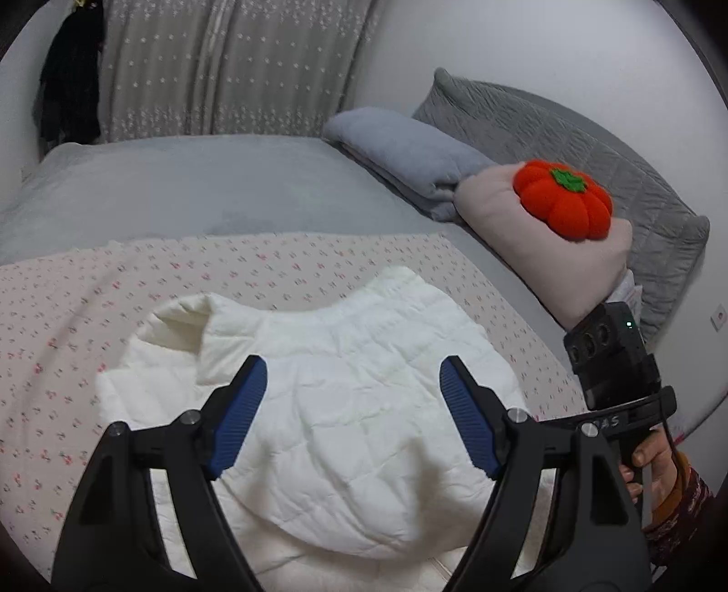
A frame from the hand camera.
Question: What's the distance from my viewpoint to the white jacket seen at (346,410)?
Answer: That's 23.2 cm.

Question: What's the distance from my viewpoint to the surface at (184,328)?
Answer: That's 25.7 cm.

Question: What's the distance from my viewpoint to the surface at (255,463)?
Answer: That's 18.5 cm.

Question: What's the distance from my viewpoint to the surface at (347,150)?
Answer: That's 120.0 cm.

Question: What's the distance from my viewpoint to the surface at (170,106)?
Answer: That's 137.1 cm.

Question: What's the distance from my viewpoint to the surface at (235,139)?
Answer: That's 103.1 cm.

